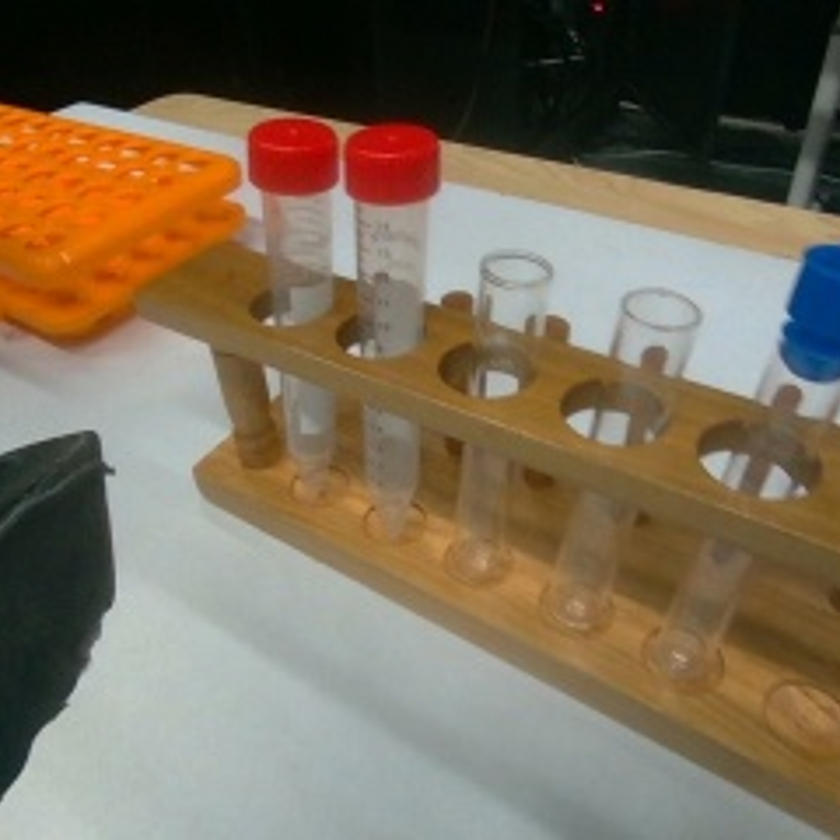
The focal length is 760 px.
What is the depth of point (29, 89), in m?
1.310
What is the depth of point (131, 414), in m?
0.310
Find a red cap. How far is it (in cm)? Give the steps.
Pixel: (390, 148)
Edge pixels: (348, 164), (439, 164)
Size in the image = 439 − 348 = 91 px
True size ≈ 1.9 cm
Depth = focal length × true size / size in the image = 760 × 1.9 / 91 = 15.9 cm
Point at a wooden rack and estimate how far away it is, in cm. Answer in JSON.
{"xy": [796, 726], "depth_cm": 17.8}
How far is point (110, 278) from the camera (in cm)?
35.4
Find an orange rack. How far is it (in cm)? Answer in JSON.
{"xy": [96, 204], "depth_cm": 35.5}
